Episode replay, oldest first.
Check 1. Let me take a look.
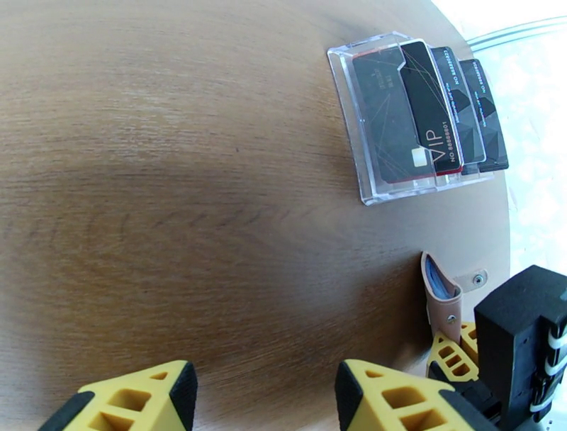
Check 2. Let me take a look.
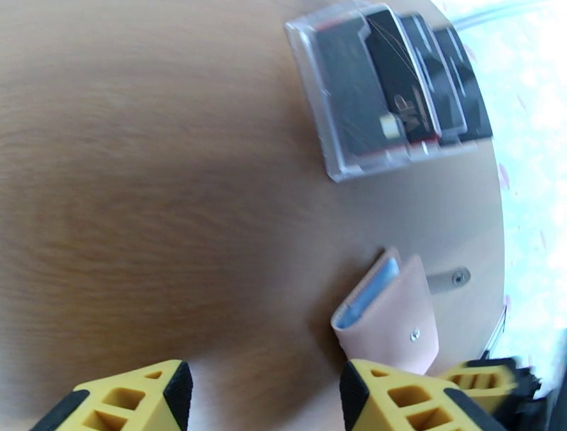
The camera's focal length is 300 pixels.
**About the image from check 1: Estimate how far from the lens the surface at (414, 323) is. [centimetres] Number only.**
20.7

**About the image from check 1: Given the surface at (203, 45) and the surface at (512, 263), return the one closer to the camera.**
surface at (203, 45)

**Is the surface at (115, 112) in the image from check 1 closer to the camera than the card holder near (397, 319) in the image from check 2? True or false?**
true

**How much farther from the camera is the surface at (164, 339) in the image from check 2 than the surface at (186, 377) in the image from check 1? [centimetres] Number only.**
2.7

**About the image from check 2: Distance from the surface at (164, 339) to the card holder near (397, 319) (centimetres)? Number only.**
13.6

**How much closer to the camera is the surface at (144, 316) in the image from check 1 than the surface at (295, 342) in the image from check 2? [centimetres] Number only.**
4.2

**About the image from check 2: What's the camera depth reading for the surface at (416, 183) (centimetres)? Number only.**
22.5

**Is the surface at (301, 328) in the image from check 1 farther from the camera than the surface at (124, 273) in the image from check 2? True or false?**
true

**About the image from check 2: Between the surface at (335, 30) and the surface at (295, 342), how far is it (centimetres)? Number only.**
17.5

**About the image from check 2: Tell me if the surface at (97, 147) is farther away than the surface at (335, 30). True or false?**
false

